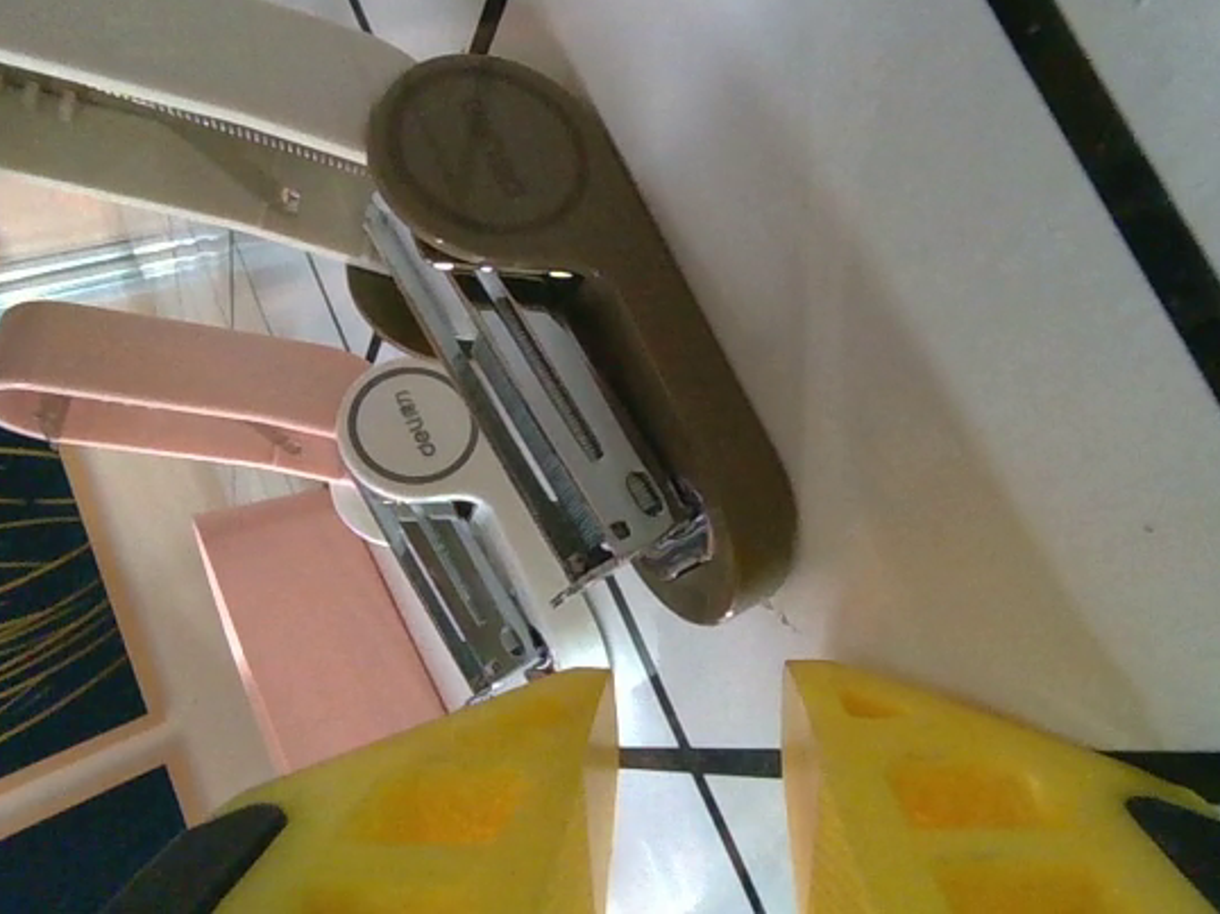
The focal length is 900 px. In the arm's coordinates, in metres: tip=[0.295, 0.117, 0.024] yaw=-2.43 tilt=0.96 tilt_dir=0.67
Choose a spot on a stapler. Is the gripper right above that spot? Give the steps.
Stapler: pixel (413, 438)
Going straight down, the gripper lands at: (797, 655)
Gap right in the picture ≈ -0.075 m
Gap up in the picture ≈ 0.001 m
Picture right, in the arm's axes = (cos(yaw), sin(yaw)) = (cos(-2.43), sin(-2.43)) = (-0.757, -0.653)
Picture up, in the arm's axes = (-sin(yaw), cos(yaw)) = (0.653, -0.757)
Move = gap right · picture right + gap up · picture up = -0.075 · (-0.757, -0.653) + 0.001 · (0.653, -0.757) = (0.057, 0.048) m
Goal = tip + move = (0.295, 0.117) + (0.057, 0.048) = (0.352, 0.165) m
Distance to move = √(0.057² + 0.048²) = 0.075 m
Lined up (within 0.02 m)? 0.075 ≥ 0.02, so no
